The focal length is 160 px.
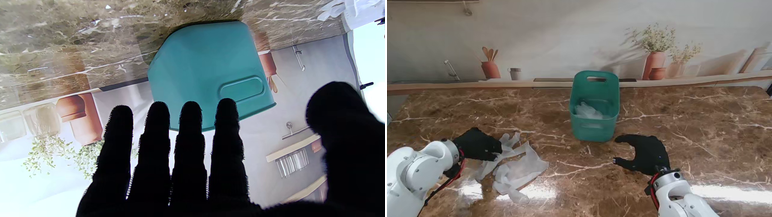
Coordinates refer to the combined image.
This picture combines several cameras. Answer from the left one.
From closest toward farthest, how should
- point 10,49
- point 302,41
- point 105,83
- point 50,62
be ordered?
point 10,49
point 50,62
point 105,83
point 302,41

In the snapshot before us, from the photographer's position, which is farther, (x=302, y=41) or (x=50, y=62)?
(x=302, y=41)

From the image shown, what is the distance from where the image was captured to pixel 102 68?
1.021 feet

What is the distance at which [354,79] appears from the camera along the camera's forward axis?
858 mm

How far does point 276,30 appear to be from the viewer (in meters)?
0.380

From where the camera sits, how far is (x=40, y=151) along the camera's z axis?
475 millimetres

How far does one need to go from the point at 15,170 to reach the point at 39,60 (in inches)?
17.83

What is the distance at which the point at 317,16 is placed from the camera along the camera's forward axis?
360 millimetres

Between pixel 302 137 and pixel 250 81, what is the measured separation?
0.678 meters

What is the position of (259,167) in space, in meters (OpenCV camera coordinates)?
(0.295, 0.241, 0.661)

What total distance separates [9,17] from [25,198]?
57.2cm

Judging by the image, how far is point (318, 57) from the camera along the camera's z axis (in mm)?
790

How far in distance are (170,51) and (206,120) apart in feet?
0.378

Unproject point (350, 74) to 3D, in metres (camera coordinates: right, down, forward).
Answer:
(0.856, -0.174, 0.849)

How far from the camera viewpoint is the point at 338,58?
2.710 feet

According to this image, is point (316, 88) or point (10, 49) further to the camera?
point (316, 88)

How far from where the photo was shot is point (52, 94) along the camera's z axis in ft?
1.309
